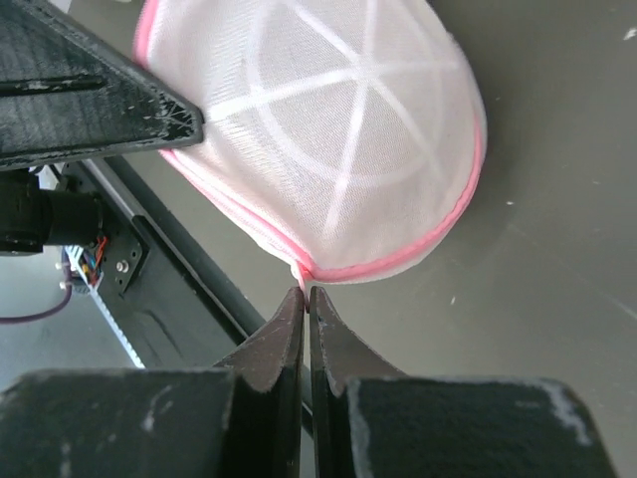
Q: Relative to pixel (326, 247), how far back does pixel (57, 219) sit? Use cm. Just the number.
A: 26.5
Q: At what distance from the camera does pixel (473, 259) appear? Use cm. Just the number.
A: 25.4
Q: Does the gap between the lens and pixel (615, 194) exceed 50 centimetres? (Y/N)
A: N
